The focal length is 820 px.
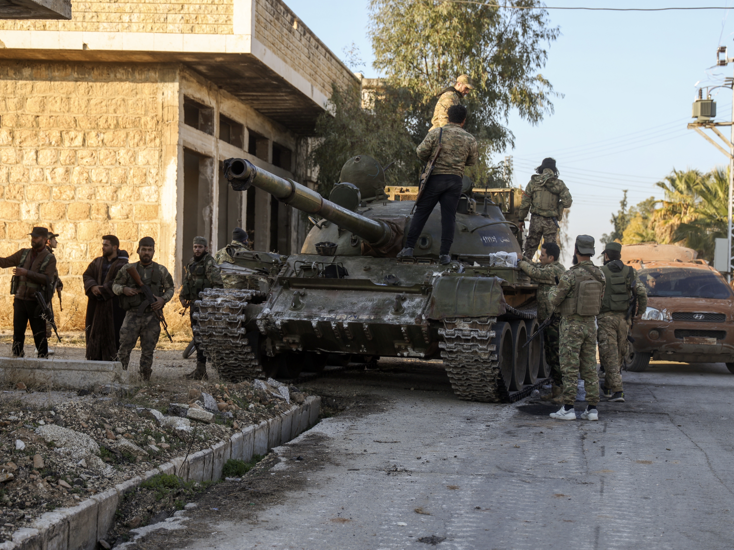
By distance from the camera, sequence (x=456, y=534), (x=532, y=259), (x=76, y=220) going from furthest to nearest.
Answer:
(x=76, y=220), (x=532, y=259), (x=456, y=534)

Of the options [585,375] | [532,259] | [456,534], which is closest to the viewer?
[456,534]

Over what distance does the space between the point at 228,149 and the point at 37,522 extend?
13.3 meters

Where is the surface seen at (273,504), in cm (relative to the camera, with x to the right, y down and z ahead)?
(-51, 126, 448)

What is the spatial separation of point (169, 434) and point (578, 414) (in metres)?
4.08

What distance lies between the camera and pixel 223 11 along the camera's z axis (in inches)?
535

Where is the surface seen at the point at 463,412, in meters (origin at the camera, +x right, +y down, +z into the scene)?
(0.90, 1.29, 7.64)

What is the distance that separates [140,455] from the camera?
15.7 feet

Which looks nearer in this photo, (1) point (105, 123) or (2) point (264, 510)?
(2) point (264, 510)

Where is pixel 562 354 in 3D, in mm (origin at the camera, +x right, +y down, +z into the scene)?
(1835, 751, 7666)

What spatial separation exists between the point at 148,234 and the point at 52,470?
10.3 m

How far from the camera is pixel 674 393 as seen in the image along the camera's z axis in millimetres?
9644

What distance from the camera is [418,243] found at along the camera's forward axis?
9180 mm

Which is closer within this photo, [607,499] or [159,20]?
[607,499]

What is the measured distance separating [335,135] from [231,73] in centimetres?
357

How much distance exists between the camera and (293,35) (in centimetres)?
1608

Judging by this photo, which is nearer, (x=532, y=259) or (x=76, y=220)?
(x=532, y=259)

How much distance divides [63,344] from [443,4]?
1224cm

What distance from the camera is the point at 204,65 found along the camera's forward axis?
14.3 meters

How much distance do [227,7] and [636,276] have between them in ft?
27.2

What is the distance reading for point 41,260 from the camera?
350 inches

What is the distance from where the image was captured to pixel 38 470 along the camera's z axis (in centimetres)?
407

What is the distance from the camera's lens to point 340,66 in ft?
64.8
